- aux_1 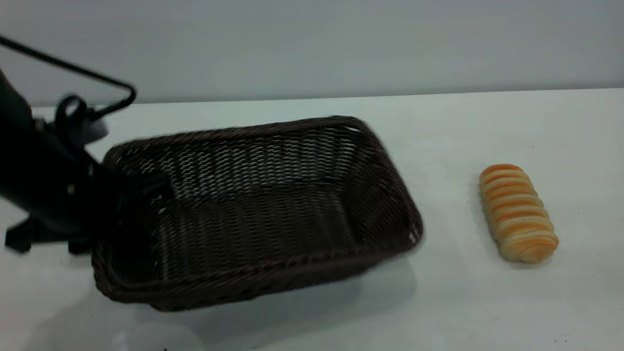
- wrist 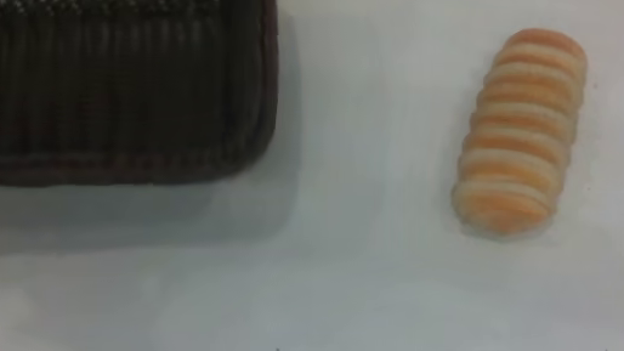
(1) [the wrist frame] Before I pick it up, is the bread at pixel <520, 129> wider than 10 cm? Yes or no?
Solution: no
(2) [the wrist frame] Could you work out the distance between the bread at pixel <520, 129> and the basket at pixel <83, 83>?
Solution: 30.5 cm
